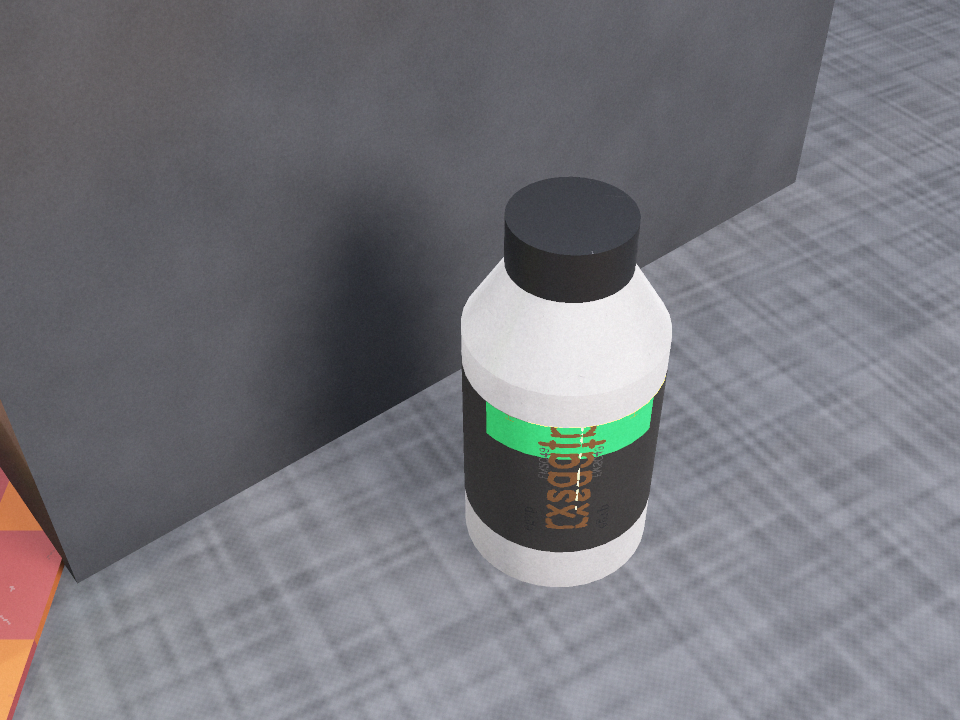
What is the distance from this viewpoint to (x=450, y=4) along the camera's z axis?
275 millimetres

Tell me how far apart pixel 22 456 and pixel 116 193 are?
2.80 inches

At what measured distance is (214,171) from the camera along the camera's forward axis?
25.6cm

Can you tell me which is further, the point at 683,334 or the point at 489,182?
the point at 683,334

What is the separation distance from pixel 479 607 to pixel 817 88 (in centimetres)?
31.1

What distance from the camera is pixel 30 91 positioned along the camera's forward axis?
0.713 ft

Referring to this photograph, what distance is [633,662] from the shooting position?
0.913ft

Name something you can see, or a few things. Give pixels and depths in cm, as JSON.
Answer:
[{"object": "bottle", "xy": [563, 387], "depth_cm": 24.7}]

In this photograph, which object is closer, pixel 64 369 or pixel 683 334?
pixel 64 369

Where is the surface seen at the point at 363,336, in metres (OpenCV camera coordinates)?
(-0.033, -0.007, 0.319)

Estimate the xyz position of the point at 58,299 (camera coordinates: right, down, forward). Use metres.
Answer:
(-0.094, -0.013, 0.247)

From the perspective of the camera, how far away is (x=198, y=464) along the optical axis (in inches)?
11.93

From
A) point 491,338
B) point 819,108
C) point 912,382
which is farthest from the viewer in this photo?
point 819,108

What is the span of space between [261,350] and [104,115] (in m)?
0.08

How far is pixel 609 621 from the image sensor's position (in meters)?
0.29

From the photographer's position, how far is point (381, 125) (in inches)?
11.07

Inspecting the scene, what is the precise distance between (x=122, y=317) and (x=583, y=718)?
0.14 meters

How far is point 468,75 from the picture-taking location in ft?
0.96
